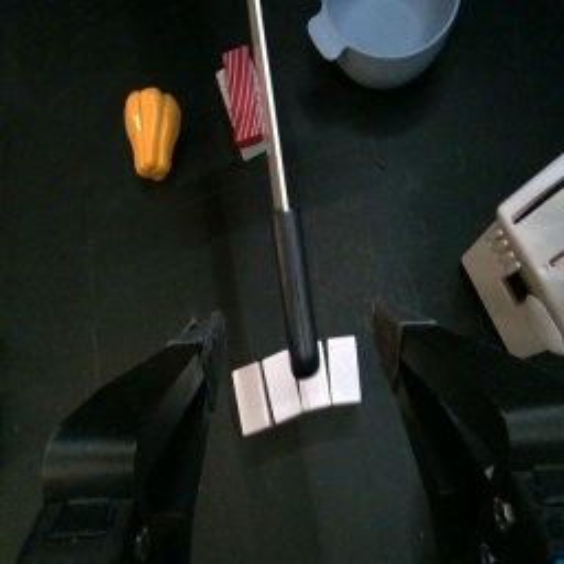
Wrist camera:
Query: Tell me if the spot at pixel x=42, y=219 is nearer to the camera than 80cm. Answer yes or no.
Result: yes
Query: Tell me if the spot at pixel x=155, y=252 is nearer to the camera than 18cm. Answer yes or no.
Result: no
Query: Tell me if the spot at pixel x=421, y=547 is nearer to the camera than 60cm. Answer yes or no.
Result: yes
